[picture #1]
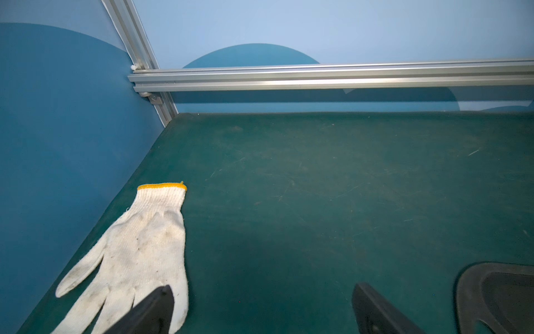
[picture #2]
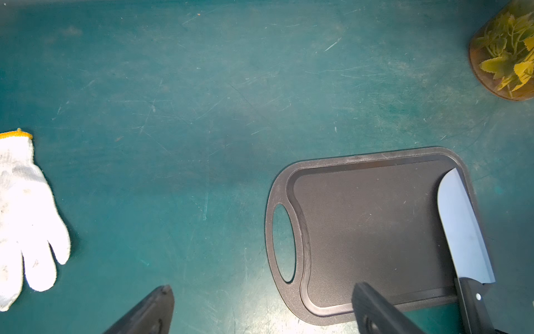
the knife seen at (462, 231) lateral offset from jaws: 11.2 inches right
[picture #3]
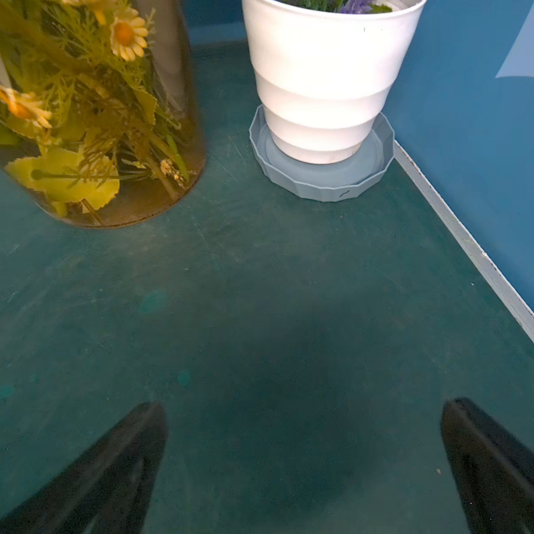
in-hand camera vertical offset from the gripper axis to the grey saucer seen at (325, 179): 1.1 inches up
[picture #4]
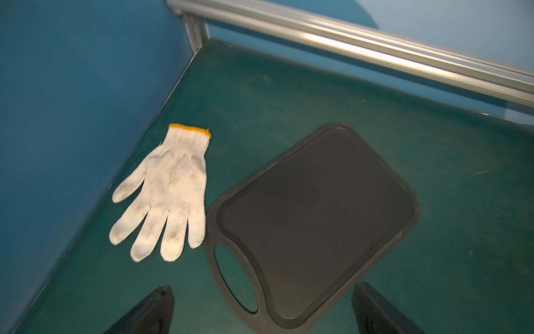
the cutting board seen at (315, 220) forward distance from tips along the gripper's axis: 6.3 inches
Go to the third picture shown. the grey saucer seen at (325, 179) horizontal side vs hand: Right
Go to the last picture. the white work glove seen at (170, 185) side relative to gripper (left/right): Left
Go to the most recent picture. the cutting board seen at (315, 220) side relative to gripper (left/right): Right
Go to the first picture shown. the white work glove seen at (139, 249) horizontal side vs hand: Left
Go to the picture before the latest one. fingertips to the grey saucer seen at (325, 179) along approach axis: 8.5 inches
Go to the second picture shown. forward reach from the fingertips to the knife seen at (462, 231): 5.6 inches
